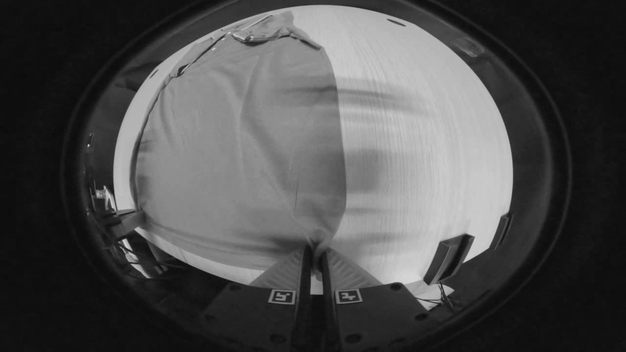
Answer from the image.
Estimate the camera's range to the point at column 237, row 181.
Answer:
~13.1 centimetres
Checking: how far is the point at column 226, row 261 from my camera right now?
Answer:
~13.8 centimetres
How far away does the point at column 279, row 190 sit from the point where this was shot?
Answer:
~12.9 centimetres
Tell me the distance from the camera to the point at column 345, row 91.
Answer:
~12.4 centimetres
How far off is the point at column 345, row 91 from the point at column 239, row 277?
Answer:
~25.8 centimetres
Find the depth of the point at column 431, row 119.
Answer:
~11.8 centimetres
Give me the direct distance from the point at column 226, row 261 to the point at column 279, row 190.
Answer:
~12.1 centimetres
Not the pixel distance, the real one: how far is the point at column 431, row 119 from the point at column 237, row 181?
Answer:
~20.5 centimetres
